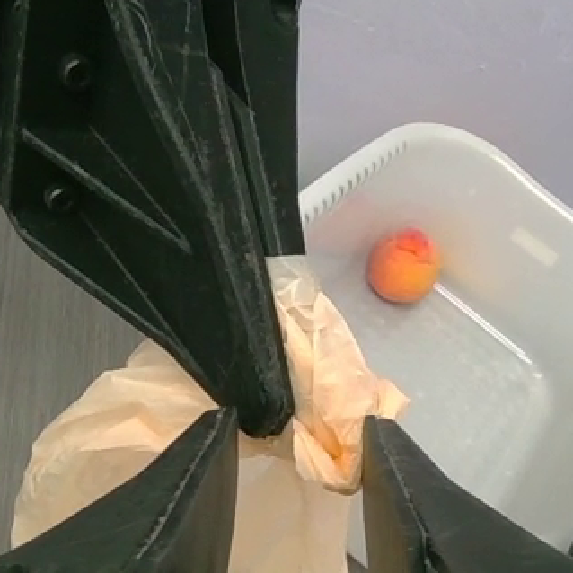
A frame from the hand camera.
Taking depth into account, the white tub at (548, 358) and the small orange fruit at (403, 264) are 16 cm apart.
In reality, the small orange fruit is 7 cm wide.
